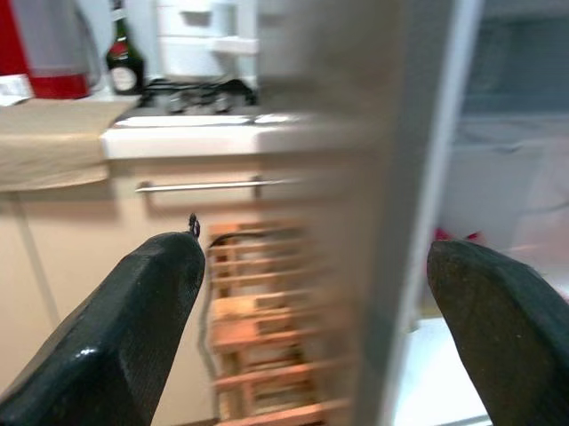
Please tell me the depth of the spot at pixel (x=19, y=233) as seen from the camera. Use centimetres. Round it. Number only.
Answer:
56
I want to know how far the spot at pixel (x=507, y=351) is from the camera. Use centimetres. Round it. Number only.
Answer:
7
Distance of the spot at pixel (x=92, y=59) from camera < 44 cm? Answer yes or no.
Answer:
No.
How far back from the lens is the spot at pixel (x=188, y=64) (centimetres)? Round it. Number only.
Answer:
79
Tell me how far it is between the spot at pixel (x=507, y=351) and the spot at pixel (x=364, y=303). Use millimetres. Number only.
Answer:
134
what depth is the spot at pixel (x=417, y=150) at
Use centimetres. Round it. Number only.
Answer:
16
